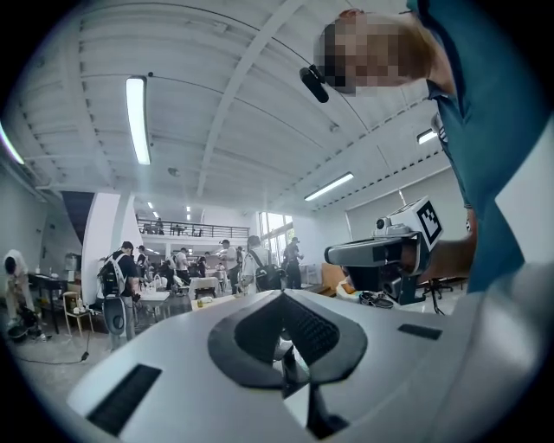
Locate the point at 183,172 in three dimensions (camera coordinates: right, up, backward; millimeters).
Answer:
(-1694, 901, -1933)

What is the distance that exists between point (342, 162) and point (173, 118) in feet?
8.79

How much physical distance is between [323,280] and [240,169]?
4076mm

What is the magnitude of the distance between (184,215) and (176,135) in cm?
538.2

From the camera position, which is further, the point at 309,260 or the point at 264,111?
the point at 309,260

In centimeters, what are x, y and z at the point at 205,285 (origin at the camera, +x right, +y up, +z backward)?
(-168.3, -142.1, -262.2)

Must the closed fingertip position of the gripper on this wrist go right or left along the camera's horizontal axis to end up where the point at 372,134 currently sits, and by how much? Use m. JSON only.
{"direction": "right", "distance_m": 1.433}

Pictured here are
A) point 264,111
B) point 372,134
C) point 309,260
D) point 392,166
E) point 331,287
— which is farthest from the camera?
point 309,260

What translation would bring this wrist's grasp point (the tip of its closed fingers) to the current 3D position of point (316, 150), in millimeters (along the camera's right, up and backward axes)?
(595, 1237, -1798)

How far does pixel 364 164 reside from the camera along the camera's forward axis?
2.27 metres

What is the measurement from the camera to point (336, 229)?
4016mm

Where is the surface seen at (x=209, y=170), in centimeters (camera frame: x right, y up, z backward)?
(-121.0, 92.9, -202.6)

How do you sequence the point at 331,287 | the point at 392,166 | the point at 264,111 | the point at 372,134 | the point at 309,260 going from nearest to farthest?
1. the point at 264,111
2. the point at 372,134
3. the point at 392,166
4. the point at 331,287
5. the point at 309,260

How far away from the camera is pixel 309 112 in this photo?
127.3 cm

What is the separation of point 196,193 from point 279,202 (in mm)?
2029

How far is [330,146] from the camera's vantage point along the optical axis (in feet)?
6.04

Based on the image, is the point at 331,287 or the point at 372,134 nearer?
the point at 372,134

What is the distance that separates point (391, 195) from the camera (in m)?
2.81

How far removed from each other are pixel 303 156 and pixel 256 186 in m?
1.20

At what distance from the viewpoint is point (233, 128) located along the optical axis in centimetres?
138.6

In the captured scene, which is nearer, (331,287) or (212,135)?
(212,135)

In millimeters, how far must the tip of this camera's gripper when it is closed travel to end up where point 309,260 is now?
5013

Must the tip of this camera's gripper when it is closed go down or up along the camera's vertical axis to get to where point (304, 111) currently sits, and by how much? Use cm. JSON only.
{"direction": "up", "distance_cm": 139.2}

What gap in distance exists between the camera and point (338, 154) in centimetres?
198.9

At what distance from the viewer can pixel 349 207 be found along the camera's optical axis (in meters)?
3.68

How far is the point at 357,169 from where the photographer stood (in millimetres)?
2404

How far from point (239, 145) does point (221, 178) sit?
34.88 inches
